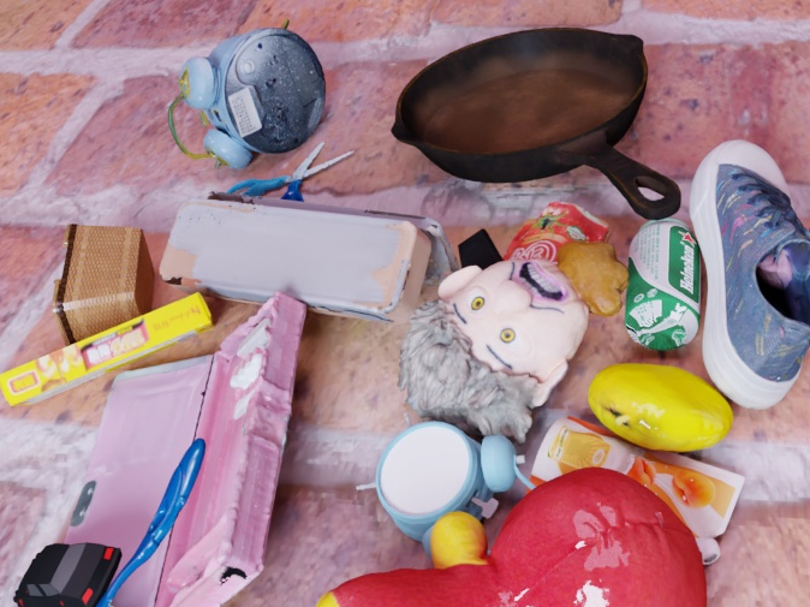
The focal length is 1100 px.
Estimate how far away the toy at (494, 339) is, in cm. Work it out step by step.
Edge pixels: (402, 346), (580, 346)
Real size ≈ 11.9 cm
Apparent size = 580 - 402 = 178 px
Distance from the camera = focal length · real size / apparent size = 1100 · 11.9 / 178 = 73.5 cm
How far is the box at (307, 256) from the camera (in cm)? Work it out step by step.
Edge pixels: (171, 229), (456, 265)
Real size ≈ 22.2 cm
Apparent size = √((456 - 171)² + (265 - 229)²) = 287 px
Distance from the camera = focal length · real size / apparent size = 1100 · 22.2 / 287 = 85.1 cm
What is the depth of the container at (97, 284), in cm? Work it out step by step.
Edge pixels: (73, 224), (73, 343)
Real size ≈ 9.7 cm
Apparent size = 343 - 224 = 119 px
Distance from the camera = focal length · real size / apparent size = 1100 · 9.7 / 119 = 89.7 cm
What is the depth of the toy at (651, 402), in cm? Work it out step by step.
Edge pixels: (588, 399), (733, 415)
Real size ≈ 9.4 cm
Apparent size = √((733 - 588)² + (415 - 399)²) = 146 px
Distance from the camera = focal length · real size / apparent size = 1100 · 9.4 / 146 = 70.8 cm
